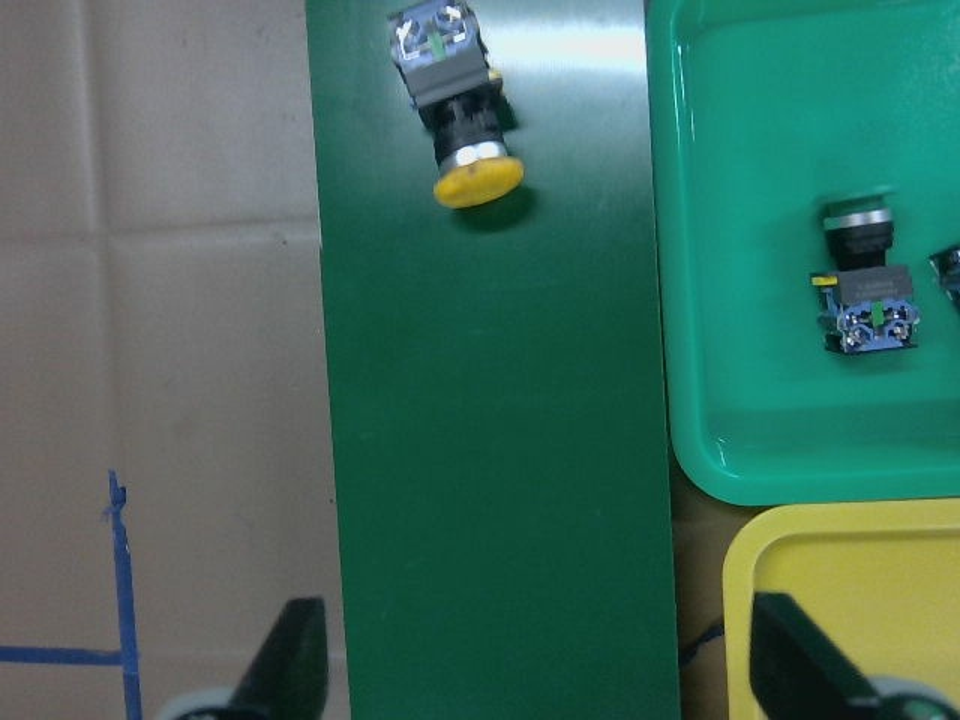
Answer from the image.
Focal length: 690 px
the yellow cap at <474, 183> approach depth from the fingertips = 0.134m
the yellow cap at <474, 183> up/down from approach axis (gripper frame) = up 0.119m
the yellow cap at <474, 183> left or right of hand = left
